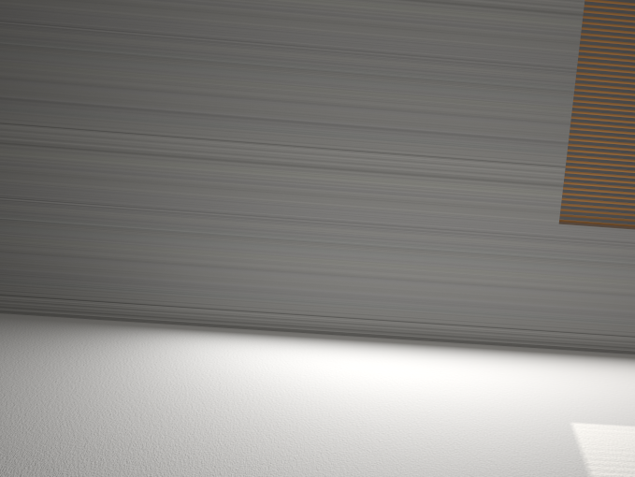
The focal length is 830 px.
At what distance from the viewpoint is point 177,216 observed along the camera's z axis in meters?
4.17

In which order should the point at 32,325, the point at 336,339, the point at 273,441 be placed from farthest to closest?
the point at 336,339
the point at 32,325
the point at 273,441

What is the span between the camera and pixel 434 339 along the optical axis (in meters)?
4.39

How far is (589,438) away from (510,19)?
2.09 meters

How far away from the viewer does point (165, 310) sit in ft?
13.9

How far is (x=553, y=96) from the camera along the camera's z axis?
425cm

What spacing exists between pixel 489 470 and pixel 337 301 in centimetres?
163

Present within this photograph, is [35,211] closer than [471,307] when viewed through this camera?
Yes

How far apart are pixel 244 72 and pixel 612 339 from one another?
2.38 meters

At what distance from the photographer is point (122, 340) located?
389 cm

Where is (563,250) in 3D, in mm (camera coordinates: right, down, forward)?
(1279, 58, 4375)

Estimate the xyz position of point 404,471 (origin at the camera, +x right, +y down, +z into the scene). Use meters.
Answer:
(0.28, 0.76, 2.74)

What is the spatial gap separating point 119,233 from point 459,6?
2062mm

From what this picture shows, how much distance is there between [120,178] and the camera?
411cm

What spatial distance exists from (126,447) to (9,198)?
1.87 m

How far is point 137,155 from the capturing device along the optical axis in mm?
4103

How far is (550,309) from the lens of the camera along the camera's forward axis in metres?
4.42

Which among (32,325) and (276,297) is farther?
(276,297)

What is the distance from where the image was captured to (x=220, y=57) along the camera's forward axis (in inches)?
160

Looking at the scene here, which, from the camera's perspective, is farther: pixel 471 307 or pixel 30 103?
pixel 471 307

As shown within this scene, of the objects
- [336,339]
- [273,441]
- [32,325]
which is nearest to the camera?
[273,441]

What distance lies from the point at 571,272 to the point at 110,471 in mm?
2760

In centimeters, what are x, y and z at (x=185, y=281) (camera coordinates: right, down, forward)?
(-68, 22, 423)
